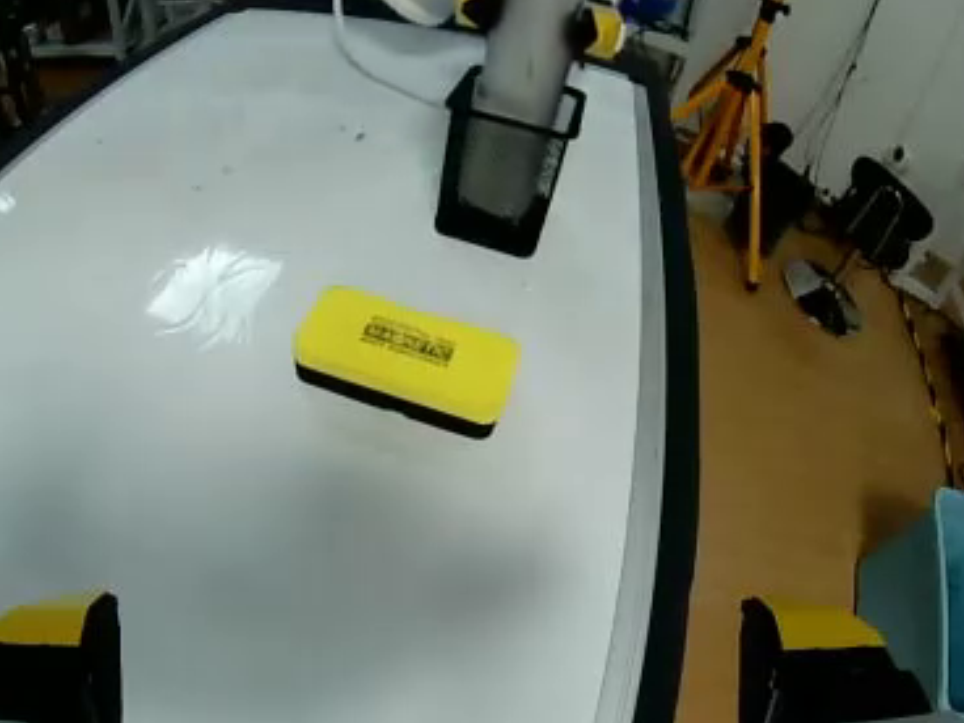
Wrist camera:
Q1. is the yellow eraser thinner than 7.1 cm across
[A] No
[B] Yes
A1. [B]

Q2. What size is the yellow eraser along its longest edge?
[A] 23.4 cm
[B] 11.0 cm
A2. [B]

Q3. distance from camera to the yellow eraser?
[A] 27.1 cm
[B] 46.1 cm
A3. [A]

